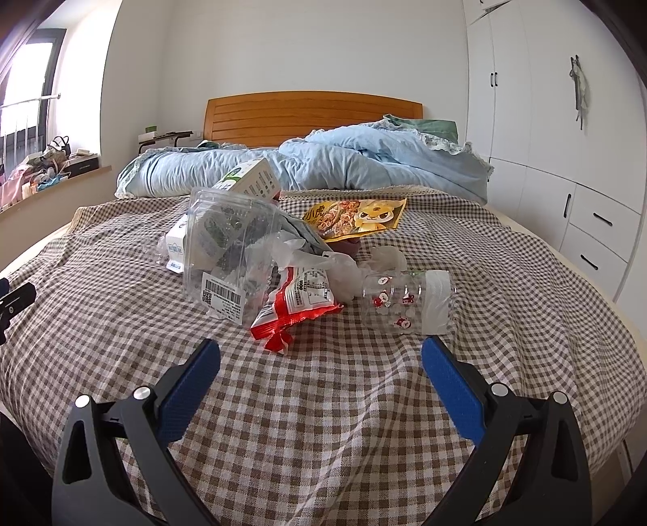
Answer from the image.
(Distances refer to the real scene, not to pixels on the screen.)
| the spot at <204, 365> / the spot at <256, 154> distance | 82.1 centimetres |
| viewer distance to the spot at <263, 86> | 157.2 centimetres |
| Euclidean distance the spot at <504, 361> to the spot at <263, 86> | 218.0 centimetres |
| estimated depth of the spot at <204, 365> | 9.0 centimetres |
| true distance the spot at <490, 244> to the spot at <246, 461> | 61.0 centimetres |
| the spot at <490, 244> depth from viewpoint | 49.3 centimetres |
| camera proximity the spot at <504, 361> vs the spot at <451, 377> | the spot at <451, 377> |
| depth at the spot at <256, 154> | 76.8 centimetres |
